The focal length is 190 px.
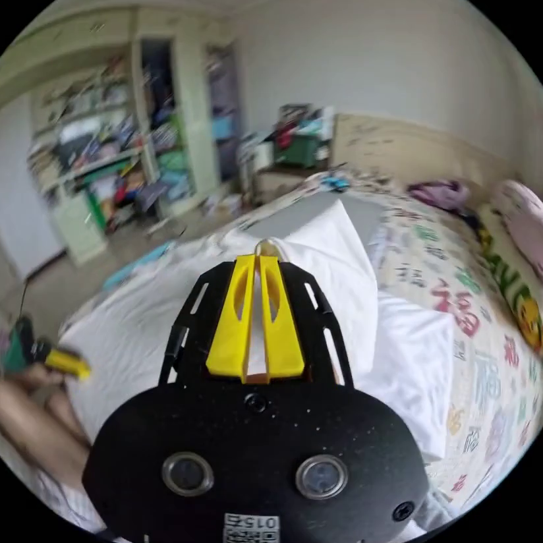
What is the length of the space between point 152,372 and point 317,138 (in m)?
2.07

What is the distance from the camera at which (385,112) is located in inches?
46.57

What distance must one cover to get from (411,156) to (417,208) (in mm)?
689

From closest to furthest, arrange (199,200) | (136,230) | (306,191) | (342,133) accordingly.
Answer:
(306,191) < (342,133) < (136,230) < (199,200)

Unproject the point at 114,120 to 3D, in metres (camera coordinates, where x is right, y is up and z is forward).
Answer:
(-1.835, 1.770, 1.228)

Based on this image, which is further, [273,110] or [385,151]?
[273,110]

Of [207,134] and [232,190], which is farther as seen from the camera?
[232,190]

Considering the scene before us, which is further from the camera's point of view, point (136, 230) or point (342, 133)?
point (136, 230)

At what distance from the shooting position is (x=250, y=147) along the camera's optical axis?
1.67 meters

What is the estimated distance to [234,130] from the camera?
2200mm

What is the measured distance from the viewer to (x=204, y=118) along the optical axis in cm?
176.1

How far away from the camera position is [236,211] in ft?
6.68

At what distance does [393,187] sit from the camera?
1.24 meters

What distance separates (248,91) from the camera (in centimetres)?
173.6

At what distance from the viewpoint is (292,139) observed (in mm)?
1579

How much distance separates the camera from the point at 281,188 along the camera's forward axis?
1.70m

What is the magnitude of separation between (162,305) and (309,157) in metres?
1.82

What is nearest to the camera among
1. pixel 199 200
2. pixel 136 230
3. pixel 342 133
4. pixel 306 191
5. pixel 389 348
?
pixel 389 348

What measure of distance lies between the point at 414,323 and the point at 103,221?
265.6 centimetres

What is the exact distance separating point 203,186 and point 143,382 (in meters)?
2.48

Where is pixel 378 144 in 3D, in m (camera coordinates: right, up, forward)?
(1.069, 1.200, 1.390)

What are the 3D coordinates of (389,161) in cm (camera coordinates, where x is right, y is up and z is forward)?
(116.6, 103.3, 140.6)

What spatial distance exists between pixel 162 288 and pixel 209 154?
227.8 centimetres
